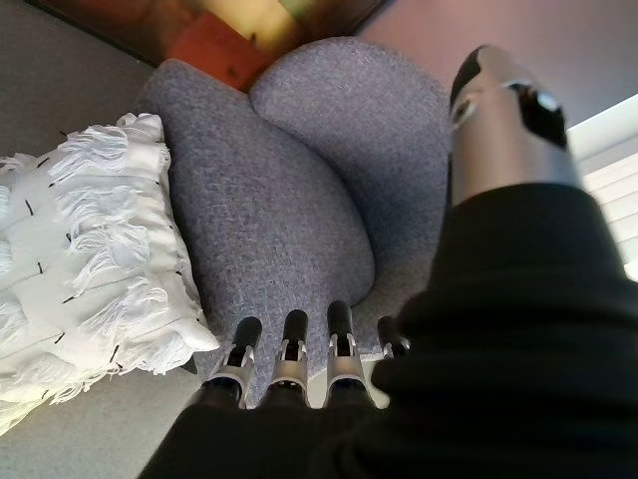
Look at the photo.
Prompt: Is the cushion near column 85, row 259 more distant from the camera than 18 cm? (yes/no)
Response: Yes

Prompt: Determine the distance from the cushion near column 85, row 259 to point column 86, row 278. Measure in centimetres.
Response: 2.3 cm

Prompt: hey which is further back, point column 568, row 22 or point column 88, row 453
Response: Point column 568, row 22

